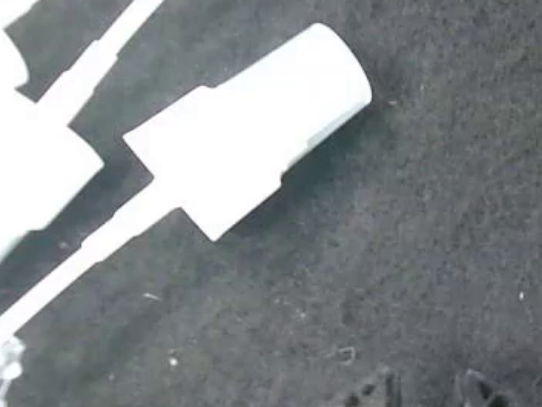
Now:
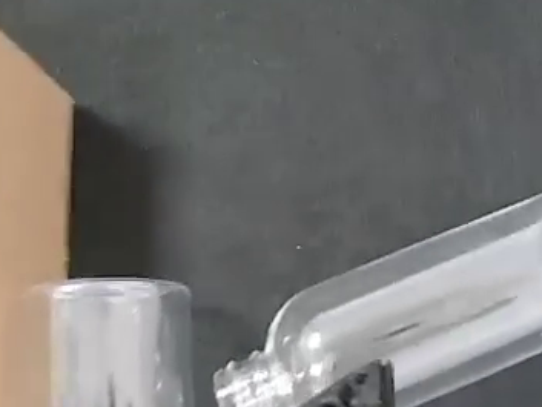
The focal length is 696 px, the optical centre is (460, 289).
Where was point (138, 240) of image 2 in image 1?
out of view
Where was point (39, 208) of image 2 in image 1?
out of view
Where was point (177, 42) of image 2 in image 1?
out of view
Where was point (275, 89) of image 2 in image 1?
out of view
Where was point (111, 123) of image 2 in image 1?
out of view
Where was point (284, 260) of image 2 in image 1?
out of view
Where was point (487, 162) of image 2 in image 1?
out of view
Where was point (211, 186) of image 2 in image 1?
out of view
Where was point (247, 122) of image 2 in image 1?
out of view
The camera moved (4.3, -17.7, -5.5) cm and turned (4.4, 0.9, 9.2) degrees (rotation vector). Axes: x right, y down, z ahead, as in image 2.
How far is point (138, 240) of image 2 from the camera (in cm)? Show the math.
In image 1: out of view, so can't triangulate
Estimated depth ≈ 22.2 cm
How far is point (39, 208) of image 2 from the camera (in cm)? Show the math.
In image 1: out of view, so can't triangulate
Estimated depth ≈ 20.3 cm
